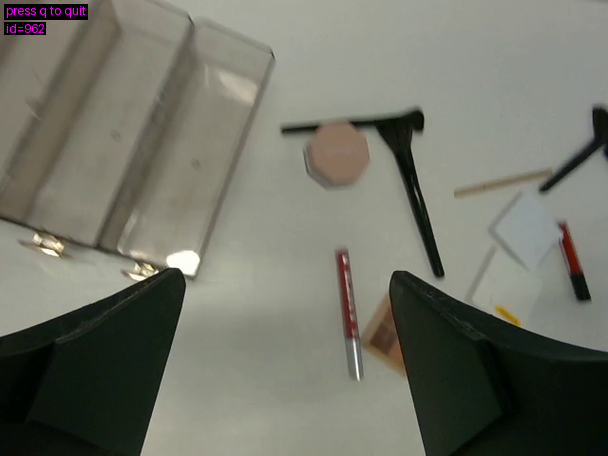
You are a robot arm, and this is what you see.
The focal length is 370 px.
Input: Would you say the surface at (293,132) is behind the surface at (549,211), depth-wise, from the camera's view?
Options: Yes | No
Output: No
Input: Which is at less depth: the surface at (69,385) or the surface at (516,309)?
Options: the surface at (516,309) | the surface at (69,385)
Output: the surface at (69,385)
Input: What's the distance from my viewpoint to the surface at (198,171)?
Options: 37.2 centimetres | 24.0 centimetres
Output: 37.2 centimetres
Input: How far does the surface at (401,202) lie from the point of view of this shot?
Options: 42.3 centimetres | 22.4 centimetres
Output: 42.3 centimetres
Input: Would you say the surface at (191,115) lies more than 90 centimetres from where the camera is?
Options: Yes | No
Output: No
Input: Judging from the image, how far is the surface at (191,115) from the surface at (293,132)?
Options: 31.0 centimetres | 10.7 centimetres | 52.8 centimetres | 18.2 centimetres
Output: 10.7 centimetres
